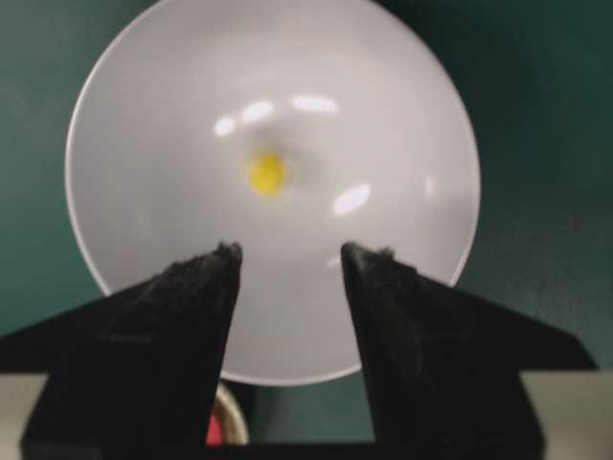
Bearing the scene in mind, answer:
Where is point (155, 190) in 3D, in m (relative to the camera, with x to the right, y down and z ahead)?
(-0.069, -0.023, 0.290)

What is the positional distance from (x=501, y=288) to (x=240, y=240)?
0.135 metres

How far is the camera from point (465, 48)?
11.55 inches

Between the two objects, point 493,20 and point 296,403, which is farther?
point 296,403

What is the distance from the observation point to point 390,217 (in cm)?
29.2

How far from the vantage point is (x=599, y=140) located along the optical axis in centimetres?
29.6

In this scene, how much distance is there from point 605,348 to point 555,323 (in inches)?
1.14

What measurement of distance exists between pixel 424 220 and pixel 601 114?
0.335 feet

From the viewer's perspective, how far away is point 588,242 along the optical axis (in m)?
0.307

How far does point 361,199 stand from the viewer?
0.301 meters

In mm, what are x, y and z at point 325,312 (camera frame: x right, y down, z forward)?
(10, 34, 286)

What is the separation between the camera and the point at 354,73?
28.2 centimetres

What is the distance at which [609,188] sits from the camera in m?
0.300

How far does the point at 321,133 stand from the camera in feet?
0.978

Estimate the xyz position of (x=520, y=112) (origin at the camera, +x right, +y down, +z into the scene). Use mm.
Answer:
(104, -60, 297)

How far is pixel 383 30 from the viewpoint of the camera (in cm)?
24.5

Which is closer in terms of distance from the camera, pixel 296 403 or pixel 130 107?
pixel 130 107

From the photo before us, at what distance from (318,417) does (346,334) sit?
0.308 ft

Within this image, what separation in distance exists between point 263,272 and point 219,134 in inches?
2.76
